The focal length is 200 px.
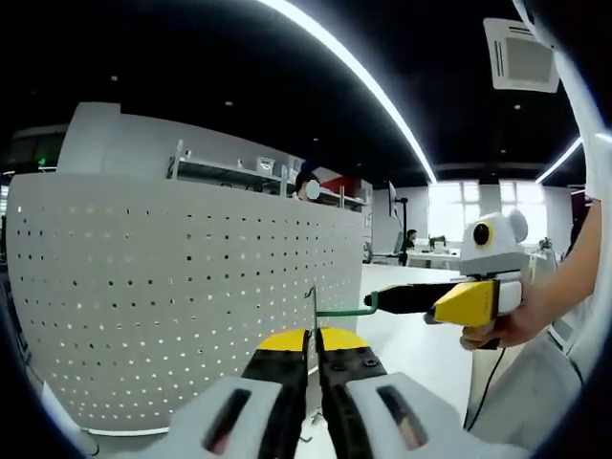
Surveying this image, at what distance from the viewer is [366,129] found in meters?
2.979

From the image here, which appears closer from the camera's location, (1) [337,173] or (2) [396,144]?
(2) [396,144]

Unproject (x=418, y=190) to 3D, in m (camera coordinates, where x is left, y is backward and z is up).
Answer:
(-3.205, -5.231, 1.269)

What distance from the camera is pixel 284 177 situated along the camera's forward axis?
260.9 centimetres

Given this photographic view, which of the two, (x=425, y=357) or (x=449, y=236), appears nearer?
(x=425, y=357)

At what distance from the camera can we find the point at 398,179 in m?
5.087

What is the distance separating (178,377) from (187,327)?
0.274 feet

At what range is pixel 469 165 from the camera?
3.741m

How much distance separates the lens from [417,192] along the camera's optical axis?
17.174ft

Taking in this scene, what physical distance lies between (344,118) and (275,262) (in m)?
3.031

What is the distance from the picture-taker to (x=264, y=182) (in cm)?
288.0

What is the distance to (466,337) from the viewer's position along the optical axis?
0.149 meters

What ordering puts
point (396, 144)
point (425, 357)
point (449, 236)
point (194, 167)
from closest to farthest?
1. point (425, 357)
2. point (194, 167)
3. point (396, 144)
4. point (449, 236)

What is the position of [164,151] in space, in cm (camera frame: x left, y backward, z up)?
(188.8, -199.2, 108.0)

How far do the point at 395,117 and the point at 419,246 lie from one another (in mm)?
2565

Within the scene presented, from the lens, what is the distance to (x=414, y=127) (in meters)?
2.785

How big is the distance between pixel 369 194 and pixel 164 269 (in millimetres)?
5428
